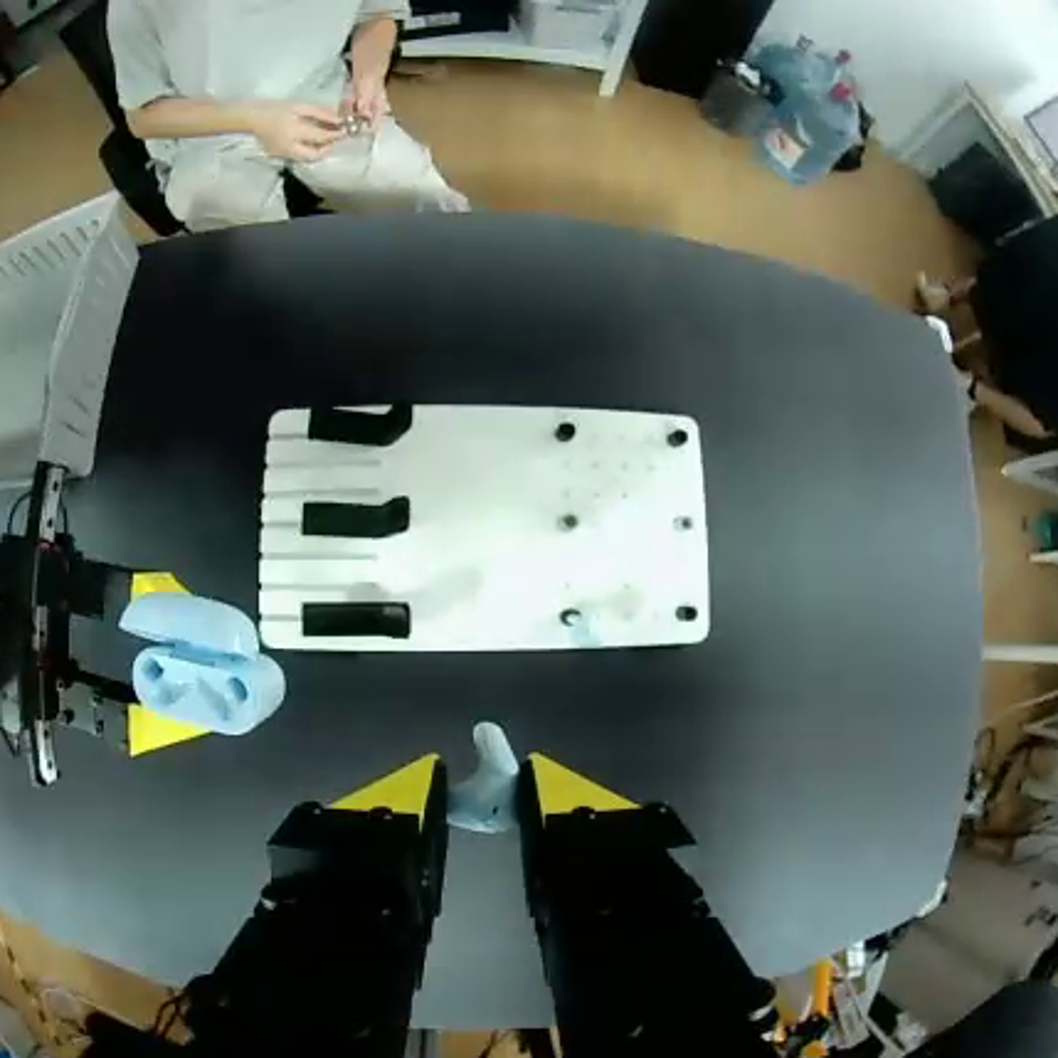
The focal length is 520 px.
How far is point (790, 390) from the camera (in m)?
0.362
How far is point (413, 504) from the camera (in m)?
0.324
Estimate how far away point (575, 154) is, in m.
1.173
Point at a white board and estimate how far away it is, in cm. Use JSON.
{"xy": [543, 541], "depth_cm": 33.1}
